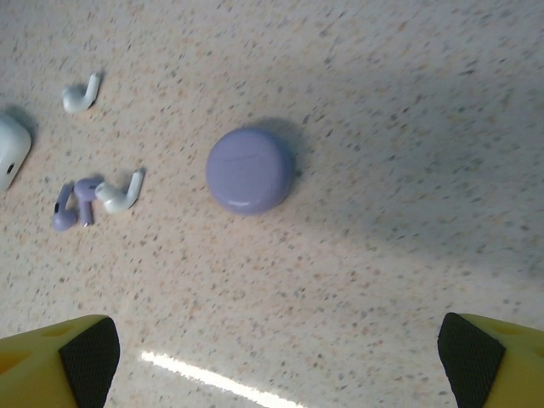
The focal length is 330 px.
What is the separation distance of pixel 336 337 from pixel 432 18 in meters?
0.179

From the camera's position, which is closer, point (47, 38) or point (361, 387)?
point (361, 387)

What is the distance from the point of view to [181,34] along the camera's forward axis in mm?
222

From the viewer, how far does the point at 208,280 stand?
0.199 metres

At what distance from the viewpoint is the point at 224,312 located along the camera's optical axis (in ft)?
0.638

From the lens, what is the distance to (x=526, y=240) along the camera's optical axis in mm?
156

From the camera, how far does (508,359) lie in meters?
0.066

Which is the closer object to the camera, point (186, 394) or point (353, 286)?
point (353, 286)

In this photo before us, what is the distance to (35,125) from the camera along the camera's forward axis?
25.2 centimetres

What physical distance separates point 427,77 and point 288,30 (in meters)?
0.086

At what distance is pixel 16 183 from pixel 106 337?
23.0cm

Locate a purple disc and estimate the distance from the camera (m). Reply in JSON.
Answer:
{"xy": [252, 169], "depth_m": 0.177}

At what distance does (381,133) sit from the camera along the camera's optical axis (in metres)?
0.180

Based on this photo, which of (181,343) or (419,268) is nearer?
(419,268)

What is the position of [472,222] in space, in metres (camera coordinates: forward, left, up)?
(0.163, -0.098, -0.007)

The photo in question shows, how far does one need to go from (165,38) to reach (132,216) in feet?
0.404

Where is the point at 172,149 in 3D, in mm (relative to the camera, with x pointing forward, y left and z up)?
(215, 65, 38)

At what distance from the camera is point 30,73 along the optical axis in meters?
0.259
